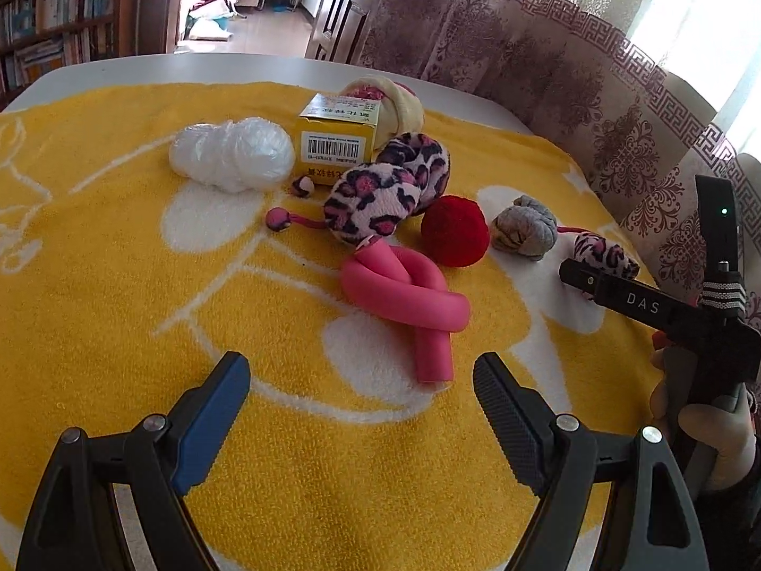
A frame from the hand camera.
1. how wide the red pom is? Measure in centimetres. No need to be exact.
4 cm
2. The towel vs the yellow box at (x=336, y=128), which is nearer the lens?
The towel
3. What's the camera depth reading for the grey knot? Measure in centimetres. No need to be exact.
19 cm
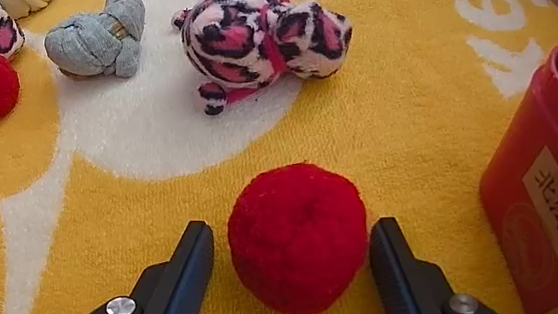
4. how wide the red pompom at (x=299, y=219) is? Measure in centimetres. No need to be exact.
4 cm
5. What's the camera depth reading for the red pompom at (x=299, y=219)? Measure in centimetres. No need to be exact.
9 cm
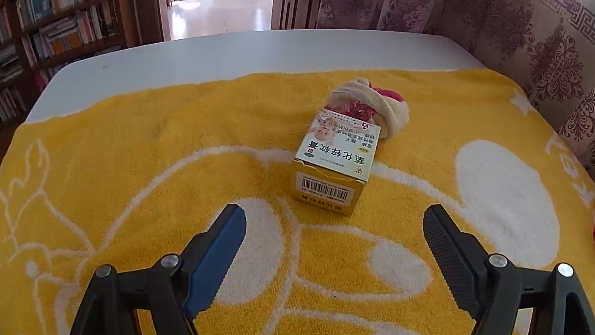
6. how wide the small carton is? Measure in centimetres. No need to be exact.
4 cm
7. What's the camera depth reading for the yellow towel? Measure in centimetres. No need to be exact.
13 cm
